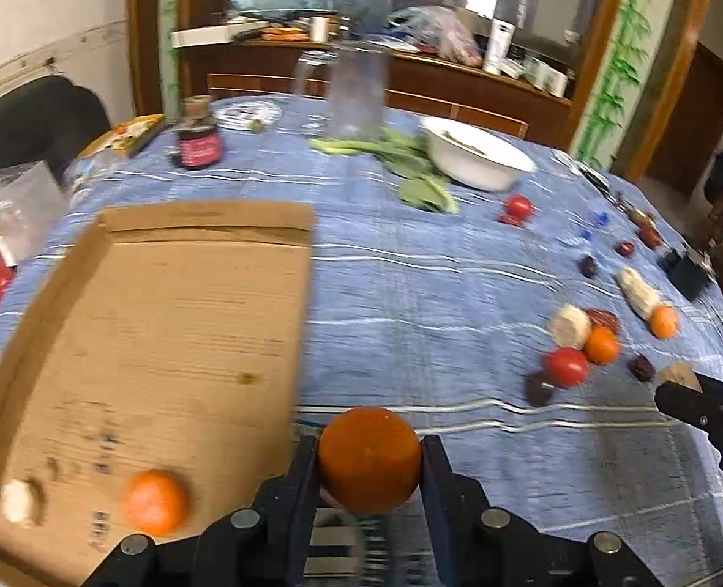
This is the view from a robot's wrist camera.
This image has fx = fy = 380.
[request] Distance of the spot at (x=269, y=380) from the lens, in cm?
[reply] It's 22.0 centimetres away.
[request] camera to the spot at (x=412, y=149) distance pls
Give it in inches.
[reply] Roughly 18.9 inches from the viewpoint.
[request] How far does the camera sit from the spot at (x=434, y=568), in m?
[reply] Close to 0.148 metres.
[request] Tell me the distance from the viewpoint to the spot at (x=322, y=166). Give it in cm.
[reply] It's about 43.9 centimetres away.
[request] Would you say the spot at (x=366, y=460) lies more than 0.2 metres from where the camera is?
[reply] No
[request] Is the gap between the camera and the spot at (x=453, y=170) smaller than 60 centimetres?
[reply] Yes
